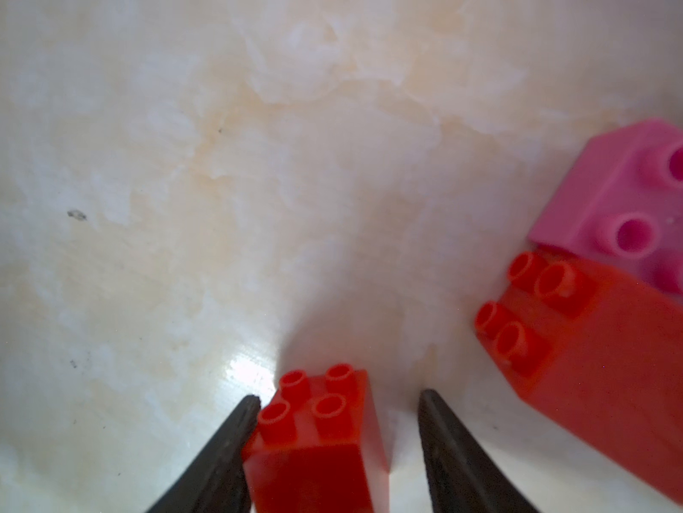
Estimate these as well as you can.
(1) My fingers vs the small red four-stud brick @ x=318, y=440: how far apart, left to right?
Solution: 0.2 inches left.
(2) How far into the scene is the small red four-stud brick @ x=318, y=440, counting from the camera?
Solution: 2.7 inches.
